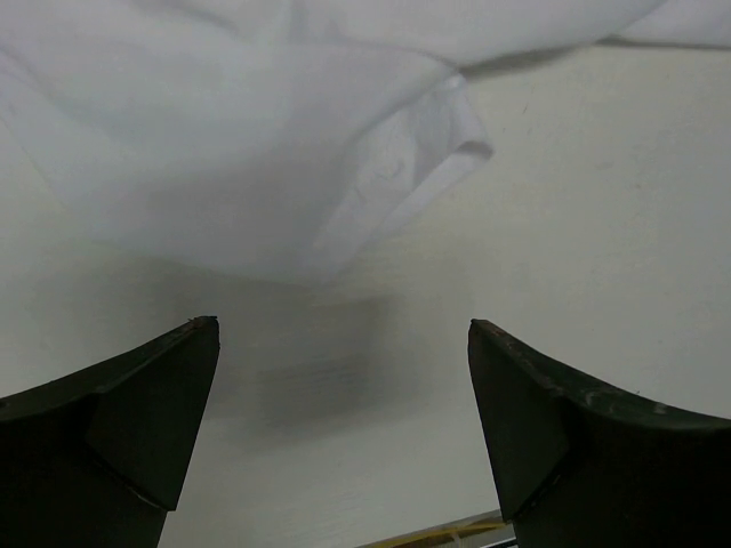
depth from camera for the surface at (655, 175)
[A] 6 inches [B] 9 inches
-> [B] 9 inches
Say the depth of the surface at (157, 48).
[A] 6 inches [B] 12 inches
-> [A] 6 inches
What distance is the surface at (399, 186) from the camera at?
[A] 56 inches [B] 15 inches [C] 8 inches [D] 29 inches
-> [C] 8 inches
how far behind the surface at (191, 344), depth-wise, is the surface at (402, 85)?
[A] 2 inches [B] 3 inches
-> [A] 2 inches
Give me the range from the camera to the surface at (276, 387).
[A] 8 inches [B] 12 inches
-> [A] 8 inches
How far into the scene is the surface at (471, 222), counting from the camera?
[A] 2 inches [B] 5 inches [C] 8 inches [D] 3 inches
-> [C] 8 inches
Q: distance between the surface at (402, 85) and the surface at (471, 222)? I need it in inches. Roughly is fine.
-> 3 inches
